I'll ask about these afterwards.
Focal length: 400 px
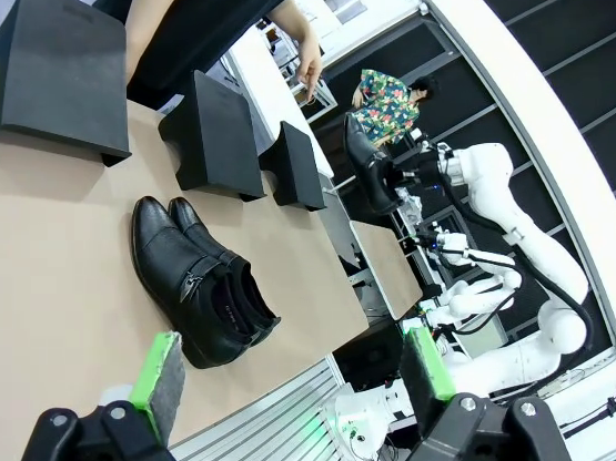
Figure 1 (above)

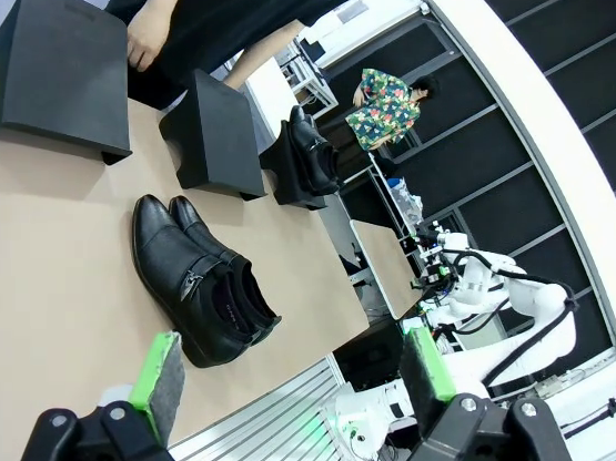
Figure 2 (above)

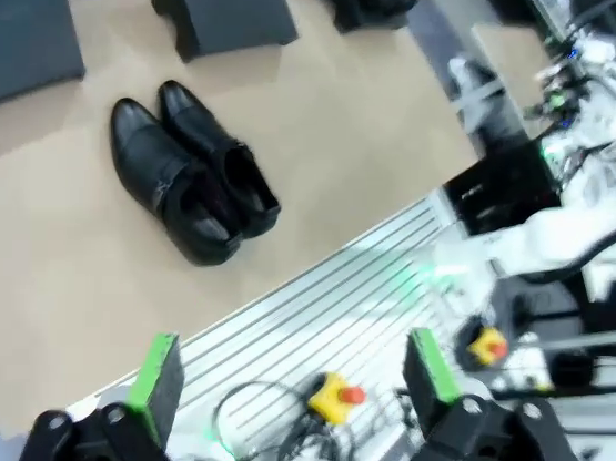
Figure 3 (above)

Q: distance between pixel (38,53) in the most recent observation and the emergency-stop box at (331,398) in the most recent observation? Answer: approx. 73 centimeters
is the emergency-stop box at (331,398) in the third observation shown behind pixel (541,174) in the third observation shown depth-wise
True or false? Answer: false
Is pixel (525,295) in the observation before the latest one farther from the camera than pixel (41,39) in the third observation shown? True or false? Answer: true
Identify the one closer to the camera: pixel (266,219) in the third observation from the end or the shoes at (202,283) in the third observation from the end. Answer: the shoes at (202,283) in the third observation from the end
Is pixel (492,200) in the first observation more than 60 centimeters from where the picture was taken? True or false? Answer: true
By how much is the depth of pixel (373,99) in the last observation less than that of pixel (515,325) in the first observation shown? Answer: 347 centimeters
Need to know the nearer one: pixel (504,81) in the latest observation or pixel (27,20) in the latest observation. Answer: pixel (27,20) in the latest observation
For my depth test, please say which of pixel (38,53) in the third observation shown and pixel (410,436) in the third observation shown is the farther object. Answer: pixel (410,436) in the third observation shown
